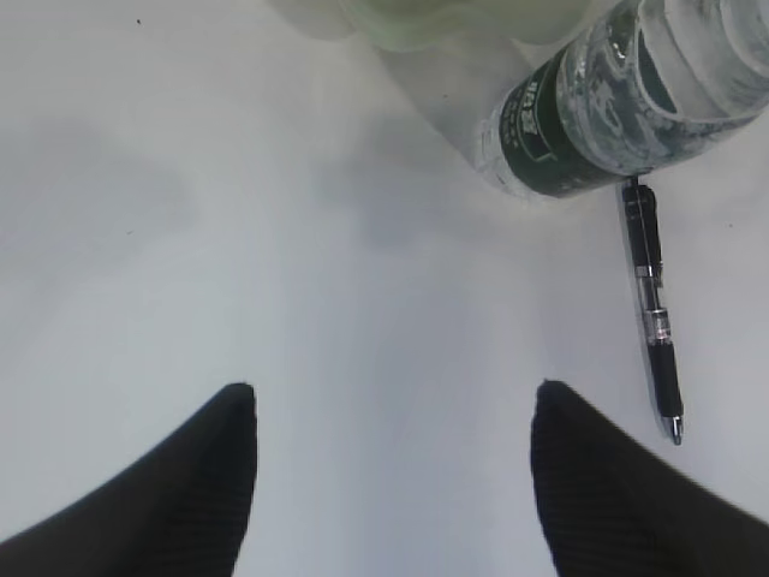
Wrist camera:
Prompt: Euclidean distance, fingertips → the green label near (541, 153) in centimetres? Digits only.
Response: 14.9

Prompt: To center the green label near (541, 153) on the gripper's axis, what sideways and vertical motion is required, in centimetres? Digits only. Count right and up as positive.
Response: [5.9, 3.2]

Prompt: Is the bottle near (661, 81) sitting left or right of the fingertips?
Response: right

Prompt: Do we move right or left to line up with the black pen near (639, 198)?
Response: right

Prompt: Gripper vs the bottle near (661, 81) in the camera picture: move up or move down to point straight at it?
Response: up

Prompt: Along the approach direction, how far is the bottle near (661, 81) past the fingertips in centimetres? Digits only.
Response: 7.8

